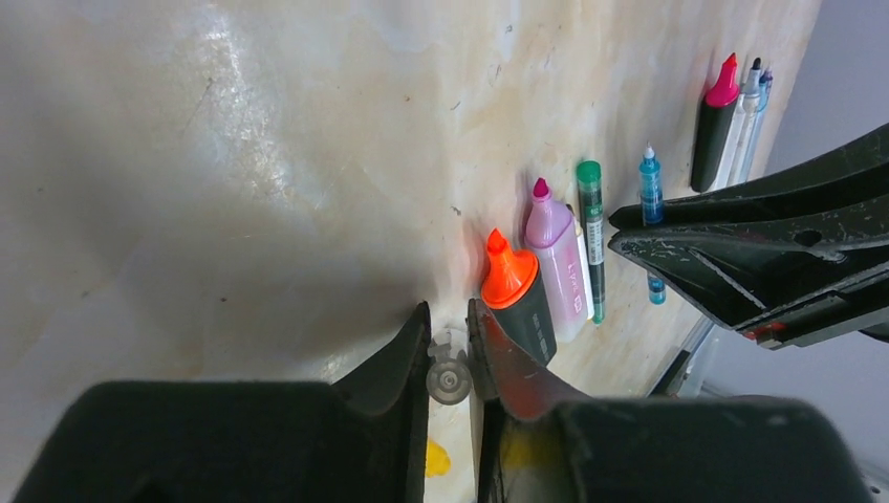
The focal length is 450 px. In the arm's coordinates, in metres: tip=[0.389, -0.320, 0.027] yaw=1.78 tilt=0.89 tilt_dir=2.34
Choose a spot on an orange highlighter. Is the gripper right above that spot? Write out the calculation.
Orange highlighter: pixel (514, 292)
Going straight down, the gripper lands at: (433, 300)
Gap right in the image ≈ 0.026 m
Gap up in the image ≈ -0.002 m
Image right, in the arm's axes = (cos(yaw), sin(yaw)) = (cos(1.78), sin(1.78)) = (-0.208, 0.978)
Image up, in the arm's axes = (-sin(yaw), cos(yaw)) = (-0.978, -0.208)
Move = gap right × image right + gap up × image up = 0.026 × (-0.208, 0.978) + (-0.002) × (-0.978, -0.208) = (-0.003, 0.026) m
New position = tip + move = (0.389, -0.320) + (-0.003, 0.026) = (0.386, -0.294) m
Length of the move = √((-0.003)² + 0.026²) = 0.026 m
Lined up (within 0.02 m)? 0.026 ≥ 0.02, so no
